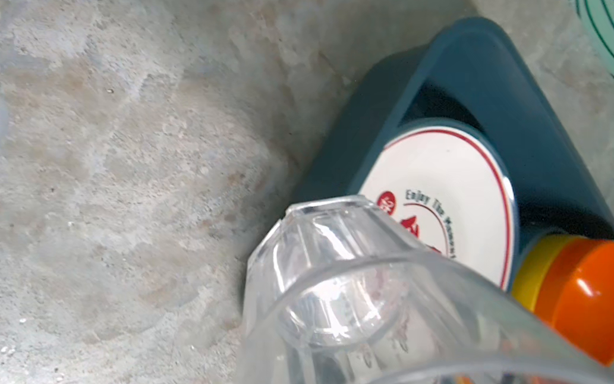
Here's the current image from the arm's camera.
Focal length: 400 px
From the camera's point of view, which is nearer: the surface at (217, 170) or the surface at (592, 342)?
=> surface at (217, 170)
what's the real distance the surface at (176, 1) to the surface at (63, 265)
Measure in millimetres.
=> 151
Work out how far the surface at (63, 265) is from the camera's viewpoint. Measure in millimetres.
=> 197
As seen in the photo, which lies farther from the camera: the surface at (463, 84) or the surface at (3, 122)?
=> surface at (463, 84)
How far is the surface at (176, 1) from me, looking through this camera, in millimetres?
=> 216
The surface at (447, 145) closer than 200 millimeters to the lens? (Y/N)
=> N.
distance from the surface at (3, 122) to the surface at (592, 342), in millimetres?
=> 474
